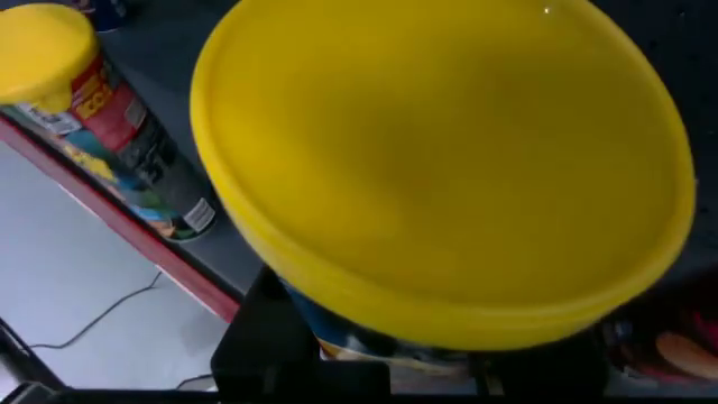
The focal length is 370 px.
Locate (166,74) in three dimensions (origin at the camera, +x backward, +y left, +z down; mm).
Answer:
(-486, 249, -170)

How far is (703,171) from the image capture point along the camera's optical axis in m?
0.303

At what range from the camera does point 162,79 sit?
1.580 ft

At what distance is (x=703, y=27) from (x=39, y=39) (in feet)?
1.297

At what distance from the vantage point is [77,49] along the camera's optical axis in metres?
0.186

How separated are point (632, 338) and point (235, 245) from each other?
33.9cm

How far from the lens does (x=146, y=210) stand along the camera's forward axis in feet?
0.971

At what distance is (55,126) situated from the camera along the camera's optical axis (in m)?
0.197

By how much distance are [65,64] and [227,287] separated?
21.8cm

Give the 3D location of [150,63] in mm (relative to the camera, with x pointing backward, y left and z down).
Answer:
(-497, 276, -189)

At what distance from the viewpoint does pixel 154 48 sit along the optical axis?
51.2 cm

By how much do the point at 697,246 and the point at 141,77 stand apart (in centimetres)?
65.3

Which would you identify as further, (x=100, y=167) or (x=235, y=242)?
(x=235, y=242)

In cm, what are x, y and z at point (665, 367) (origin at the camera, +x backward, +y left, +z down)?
(-24.8, -21.1, 11.1)

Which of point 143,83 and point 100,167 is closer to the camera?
point 100,167

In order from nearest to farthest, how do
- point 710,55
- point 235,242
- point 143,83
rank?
point 710,55 → point 235,242 → point 143,83

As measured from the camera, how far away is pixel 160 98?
46.4 cm

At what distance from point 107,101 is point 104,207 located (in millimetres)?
234

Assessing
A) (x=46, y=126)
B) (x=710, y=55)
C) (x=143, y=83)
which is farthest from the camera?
(x=143, y=83)

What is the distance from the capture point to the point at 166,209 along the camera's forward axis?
0.303m

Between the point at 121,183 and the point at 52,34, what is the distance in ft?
0.326

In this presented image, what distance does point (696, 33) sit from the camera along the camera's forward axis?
0.801ft

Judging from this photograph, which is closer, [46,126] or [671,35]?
[46,126]
